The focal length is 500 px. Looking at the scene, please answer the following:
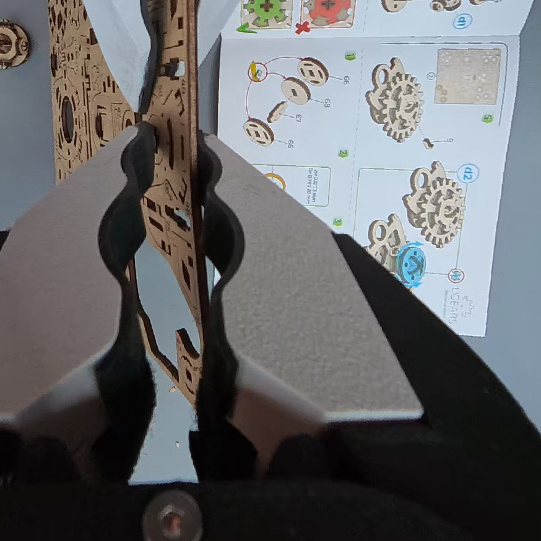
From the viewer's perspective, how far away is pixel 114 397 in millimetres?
74

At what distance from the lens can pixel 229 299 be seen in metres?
0.083

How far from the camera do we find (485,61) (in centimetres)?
24.5

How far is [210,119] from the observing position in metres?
0.258

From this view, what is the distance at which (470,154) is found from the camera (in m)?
0.262

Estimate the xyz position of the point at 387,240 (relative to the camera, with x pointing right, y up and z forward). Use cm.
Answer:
(5.9, 2.0, 27.9)

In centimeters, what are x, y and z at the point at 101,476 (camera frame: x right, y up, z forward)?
(-10.1, -11.5, 30.6)

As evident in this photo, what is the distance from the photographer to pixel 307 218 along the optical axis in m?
0.102

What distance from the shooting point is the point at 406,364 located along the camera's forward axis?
0.079 metres

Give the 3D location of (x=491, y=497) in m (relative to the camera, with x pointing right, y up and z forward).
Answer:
(0.023, -0.024, 0.067)

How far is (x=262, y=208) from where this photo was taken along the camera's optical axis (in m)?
0.102

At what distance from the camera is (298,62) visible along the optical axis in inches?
9.60
